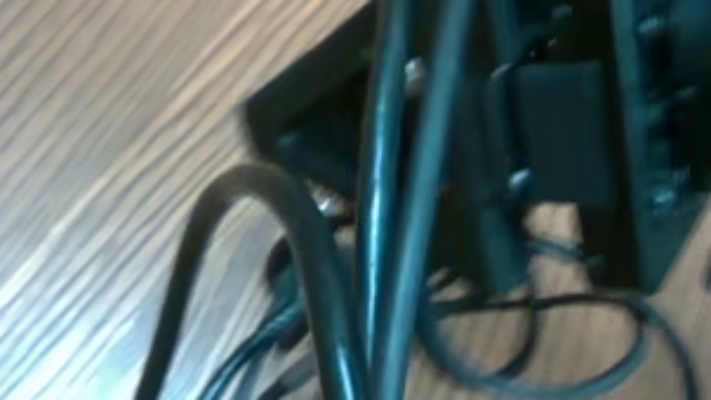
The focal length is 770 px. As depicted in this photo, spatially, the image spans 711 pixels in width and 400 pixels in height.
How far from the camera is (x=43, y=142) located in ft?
1.191

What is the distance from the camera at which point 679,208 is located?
0.478 ft

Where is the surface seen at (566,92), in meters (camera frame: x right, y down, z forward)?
(0.036, -0.018, 0.131)

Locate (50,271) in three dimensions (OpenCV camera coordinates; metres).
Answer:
(-0.131, 0.031, 0.333)

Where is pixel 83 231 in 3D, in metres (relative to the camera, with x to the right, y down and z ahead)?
(-0.121, 0.014, 0.345)

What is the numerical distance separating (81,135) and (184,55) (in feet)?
0.226

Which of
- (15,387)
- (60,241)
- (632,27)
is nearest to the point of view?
(632,27)

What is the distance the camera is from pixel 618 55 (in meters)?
0.123

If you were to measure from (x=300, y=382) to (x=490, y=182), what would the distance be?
0.688ft

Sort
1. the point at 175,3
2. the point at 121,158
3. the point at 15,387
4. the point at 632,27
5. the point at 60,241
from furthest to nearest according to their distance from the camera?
the point at 175,3, the point at 121,158, the point at 60,241, the point at 15,387, the point at 632,27

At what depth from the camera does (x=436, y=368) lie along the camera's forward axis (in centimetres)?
34.0

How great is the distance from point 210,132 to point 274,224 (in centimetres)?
5.9

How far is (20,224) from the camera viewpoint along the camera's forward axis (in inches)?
13.42

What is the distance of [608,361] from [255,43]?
0.242 m

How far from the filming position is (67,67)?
1.263ft

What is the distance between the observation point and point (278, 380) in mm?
326

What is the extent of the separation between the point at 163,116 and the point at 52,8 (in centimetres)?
8.6

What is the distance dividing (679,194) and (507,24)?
4.8 cm

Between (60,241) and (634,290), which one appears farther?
(60,241)

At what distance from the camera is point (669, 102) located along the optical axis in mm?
139

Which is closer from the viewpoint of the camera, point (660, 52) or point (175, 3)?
point (660, 52)

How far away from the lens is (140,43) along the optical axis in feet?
1.312

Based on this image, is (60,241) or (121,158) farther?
(121,158)
